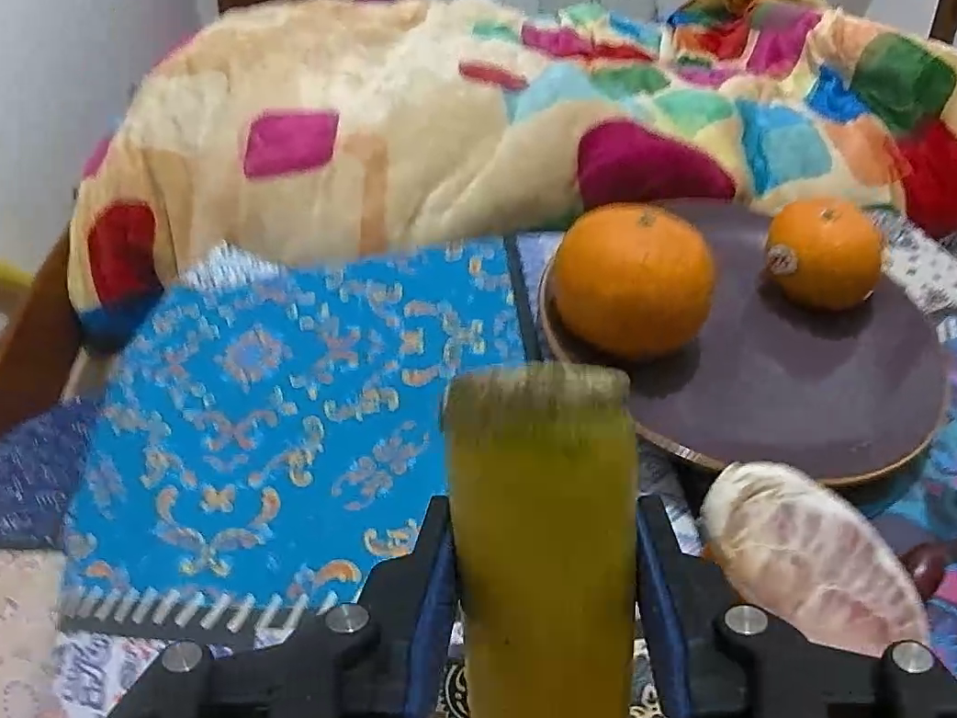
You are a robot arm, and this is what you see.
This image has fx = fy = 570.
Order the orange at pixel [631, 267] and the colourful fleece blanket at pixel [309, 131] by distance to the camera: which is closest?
the orange
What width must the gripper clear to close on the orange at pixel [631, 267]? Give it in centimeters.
6.4 cm
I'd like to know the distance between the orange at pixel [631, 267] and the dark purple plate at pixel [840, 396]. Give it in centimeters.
11.3 cm
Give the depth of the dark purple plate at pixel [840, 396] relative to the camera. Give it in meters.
0.228 m
